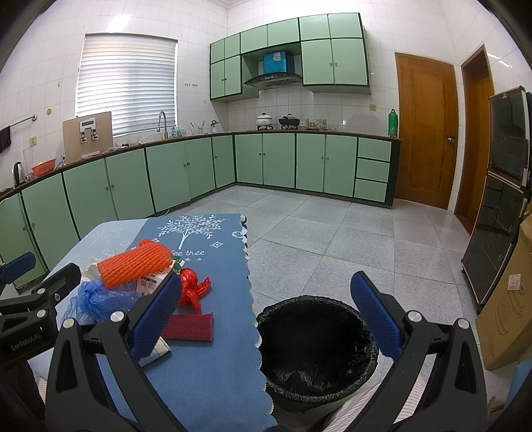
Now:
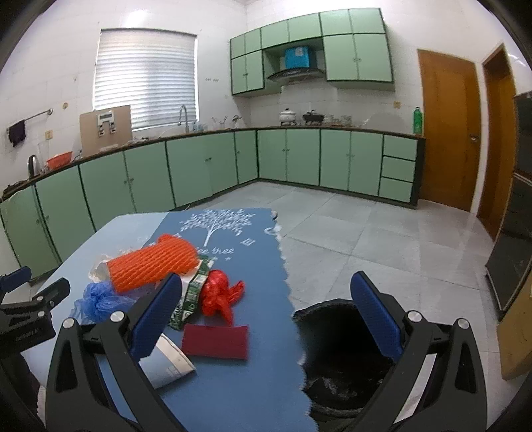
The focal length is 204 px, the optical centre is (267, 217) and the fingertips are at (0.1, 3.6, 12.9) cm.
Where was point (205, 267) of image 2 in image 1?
[178, 266]
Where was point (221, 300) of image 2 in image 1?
[190, 293]
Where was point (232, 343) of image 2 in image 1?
[200, 328]
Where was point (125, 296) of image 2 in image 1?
[113, 290]
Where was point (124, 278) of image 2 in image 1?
[112, 275]
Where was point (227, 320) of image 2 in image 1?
[195, 309]
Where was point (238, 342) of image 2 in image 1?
[205, 326]
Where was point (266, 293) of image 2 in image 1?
[230, 288]
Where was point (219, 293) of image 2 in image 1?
[188, 287]
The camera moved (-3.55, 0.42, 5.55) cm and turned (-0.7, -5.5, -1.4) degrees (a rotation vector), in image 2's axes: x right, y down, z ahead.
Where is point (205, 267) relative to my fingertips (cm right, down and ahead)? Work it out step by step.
In image 1: (178, 266)
Lens distortion: small
With the camera's turn undone = (178, 266) rotated by (0.7, 5.5, 1.4) degrees = (200, 260)
Shift in y = 260 - 267 = -7 px, too small to triangulate
Depth by eye ≈ 28.8 cm
Right of the camera ≈ -9.2 cm
Down from the camera ≈ 7.5 cm
From the fingertips = (right, down, depth) - fingertips = (-9.2, 7.5, 28.8) - (0.1, 3.6, 12.9) = (-9.3, 3.9, 15.9) cm
Between the fingers? no
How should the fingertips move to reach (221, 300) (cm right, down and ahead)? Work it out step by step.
In image 1: (190, 293)
Lens distortion: too large to triangulate
Depth by eye ≈ 24.1 cm
Right of the camera ≈ -5.9 cm
Down from the camera ≈ 10.6 cm
From the fingertips = (right, down, depth) - fingertips = (-5.9, 10.6, 24.1) - (0.1, 3.6, 12.9) = (-6.0, 7.0, 11.2) cm
Between the fingers? no
